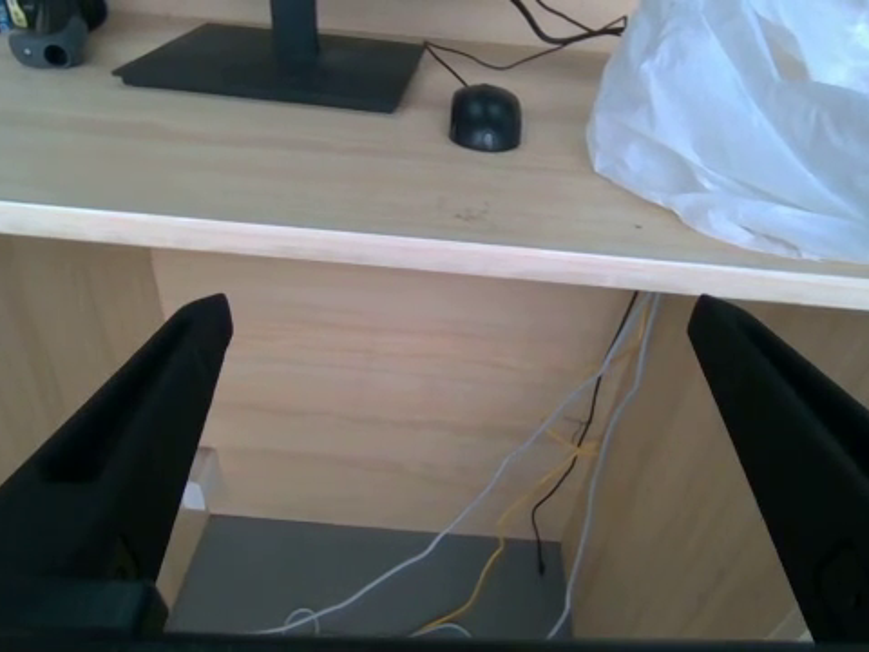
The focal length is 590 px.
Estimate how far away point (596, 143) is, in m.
0.374
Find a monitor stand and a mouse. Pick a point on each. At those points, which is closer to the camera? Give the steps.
Monitor stand: at (283, 64), depth ~ 48.6 cm
Mouse: at (484, 109), depth ~ 39.4 cm
Depths: 39.4 < 48.6
Closer: mouse
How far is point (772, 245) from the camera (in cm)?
30.8
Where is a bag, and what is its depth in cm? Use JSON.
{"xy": [793, 125], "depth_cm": 28.1}
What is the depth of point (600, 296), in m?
0.816
